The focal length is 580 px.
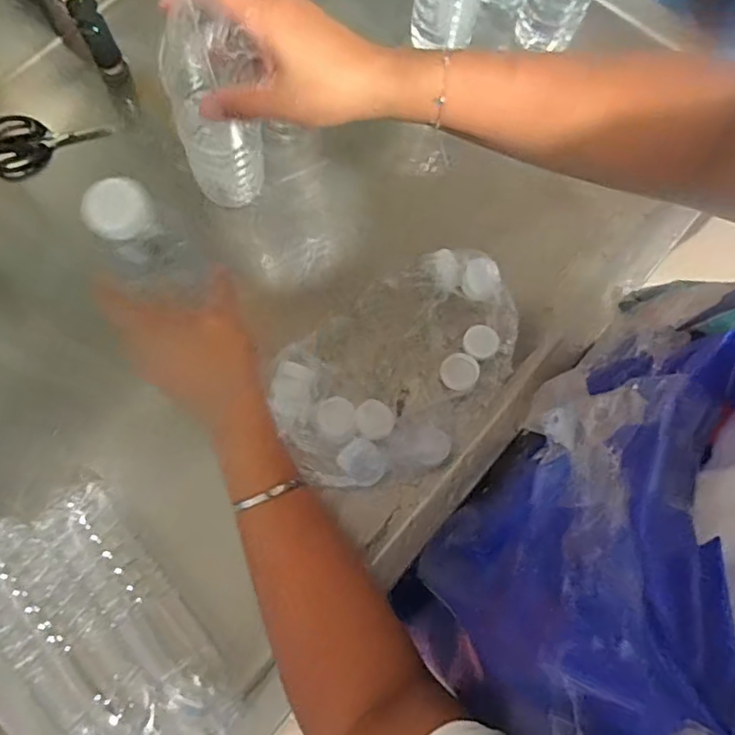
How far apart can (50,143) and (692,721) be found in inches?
25.16

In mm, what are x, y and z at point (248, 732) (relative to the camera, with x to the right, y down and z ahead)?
(-88, 268, 414)

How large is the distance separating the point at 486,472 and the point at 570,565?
0.257 m

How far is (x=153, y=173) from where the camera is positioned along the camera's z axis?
0.651 meters

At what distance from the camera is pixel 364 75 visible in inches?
14.24

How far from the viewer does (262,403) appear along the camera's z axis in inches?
14.75

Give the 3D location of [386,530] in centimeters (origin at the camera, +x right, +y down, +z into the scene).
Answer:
(1.5, 13.4, 46.6)

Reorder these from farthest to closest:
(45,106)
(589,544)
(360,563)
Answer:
1. (45,106)
2. (360,563)
3. (589,544)

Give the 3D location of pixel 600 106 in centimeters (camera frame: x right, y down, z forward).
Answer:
(13.9, -15.5, 35.1)

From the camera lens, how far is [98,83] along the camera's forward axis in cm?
59.5

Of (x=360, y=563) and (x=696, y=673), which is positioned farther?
(x=360, y=563)

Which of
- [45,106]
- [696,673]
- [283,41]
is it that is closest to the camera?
[696,673]

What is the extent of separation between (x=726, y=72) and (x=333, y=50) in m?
0.223

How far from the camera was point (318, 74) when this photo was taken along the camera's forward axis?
0.360 meters

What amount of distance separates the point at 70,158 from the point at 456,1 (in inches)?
16.56

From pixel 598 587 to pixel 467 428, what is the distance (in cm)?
28.6

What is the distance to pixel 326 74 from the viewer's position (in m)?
0.360

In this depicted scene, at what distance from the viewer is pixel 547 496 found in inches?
10.10

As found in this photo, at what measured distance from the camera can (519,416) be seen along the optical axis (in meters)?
0.501

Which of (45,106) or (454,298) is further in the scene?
(45,106)

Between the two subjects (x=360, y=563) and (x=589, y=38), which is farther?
(x=589, y=38)

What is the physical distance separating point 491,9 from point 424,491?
518 mm

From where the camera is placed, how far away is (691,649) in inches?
6.64
